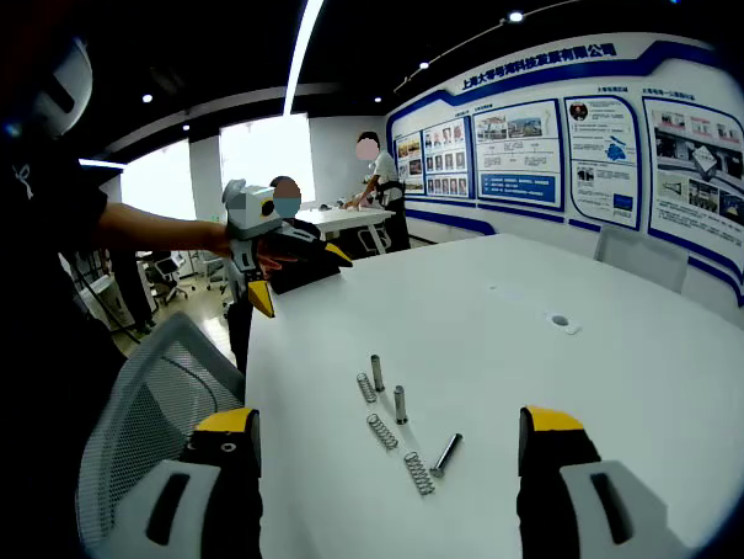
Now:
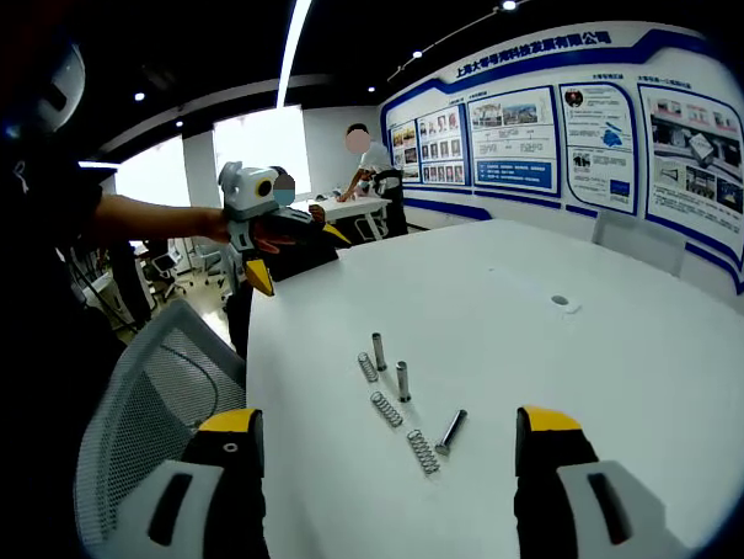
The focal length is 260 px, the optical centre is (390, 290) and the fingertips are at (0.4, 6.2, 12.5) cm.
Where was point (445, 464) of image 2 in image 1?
[440, 487]
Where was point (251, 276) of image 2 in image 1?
[252, 296]
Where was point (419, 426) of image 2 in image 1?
[416, 449]
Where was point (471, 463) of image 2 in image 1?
[467, 484]
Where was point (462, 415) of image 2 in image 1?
[458, 439]
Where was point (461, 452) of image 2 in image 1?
[456, 475]
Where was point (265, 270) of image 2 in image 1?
[266, 291]
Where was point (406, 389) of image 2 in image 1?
[403, 412]
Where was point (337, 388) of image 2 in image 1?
[335, 407]
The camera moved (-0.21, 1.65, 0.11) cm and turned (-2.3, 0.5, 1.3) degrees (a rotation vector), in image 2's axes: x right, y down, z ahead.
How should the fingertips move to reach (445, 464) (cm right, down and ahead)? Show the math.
Same point in image 1: (440, 487)
Lens distortion: too large to triangulate
Depth by eye ≈ 21.4 cm
Right of the camera ≈ 5.5 cm
Down from the camera ≈ 17.5 cm
Offset = (right, down, depth) − fingertips = (5.5, 17.5, 21.4) − (0.4, 6.2, 12.5) = (5.1, 11.3, 8.9) cm
Between the fingers? no
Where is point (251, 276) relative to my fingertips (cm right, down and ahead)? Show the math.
Same point in image 1: (252, 296)
Lens distortion: too large to triangulate
Depth by eye ≈ 27.4 cm
Right of the camera ≈ -16.3 cm
Down from the camera ≈ -1.6 cm
Offset = (right, down, depth) − fingertips = (-16.3, -1.6, 27.4) − (0.4, 6.2, 12.5) = (-16.7, -7.8, 14.9) cm
Between the fingers? no
